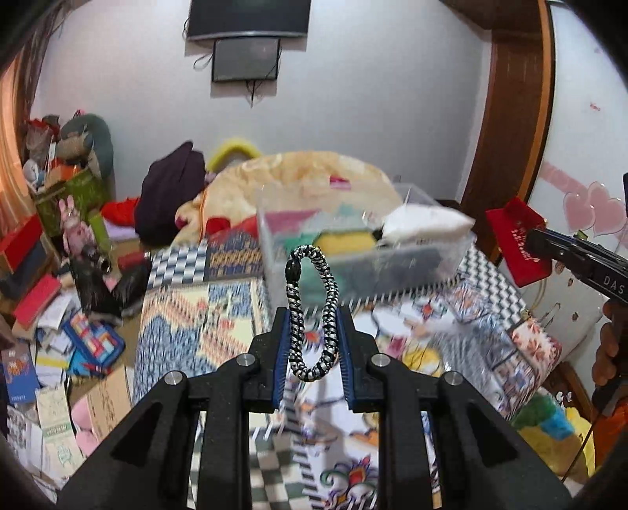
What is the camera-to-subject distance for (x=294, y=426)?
0.157m

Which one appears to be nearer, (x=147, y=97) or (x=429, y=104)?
(x=147, y=97)

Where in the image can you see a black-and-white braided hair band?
(311, 310)

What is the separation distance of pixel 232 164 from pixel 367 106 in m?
1.019

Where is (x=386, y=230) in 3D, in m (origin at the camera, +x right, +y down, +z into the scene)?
(0.083, -0.026, 0.270)

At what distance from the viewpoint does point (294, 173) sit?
2.677 feet

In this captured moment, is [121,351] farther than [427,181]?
No

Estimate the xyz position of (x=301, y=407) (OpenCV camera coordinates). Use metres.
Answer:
(-0.011, 0.128, 0.172)

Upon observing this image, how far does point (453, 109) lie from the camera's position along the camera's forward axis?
1590 mm

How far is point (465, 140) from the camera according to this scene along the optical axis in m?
1.816

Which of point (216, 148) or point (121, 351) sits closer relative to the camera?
point (121, 351)

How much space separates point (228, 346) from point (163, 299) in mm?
107

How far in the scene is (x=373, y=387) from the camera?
68 millimetres

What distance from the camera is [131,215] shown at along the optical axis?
77.7 cm

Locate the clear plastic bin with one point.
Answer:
[353,251]

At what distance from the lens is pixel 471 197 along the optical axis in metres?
2.017

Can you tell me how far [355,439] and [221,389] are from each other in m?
0.151

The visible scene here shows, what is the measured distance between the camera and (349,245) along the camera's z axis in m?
0.251

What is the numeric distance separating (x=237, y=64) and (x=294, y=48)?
1.239 feet
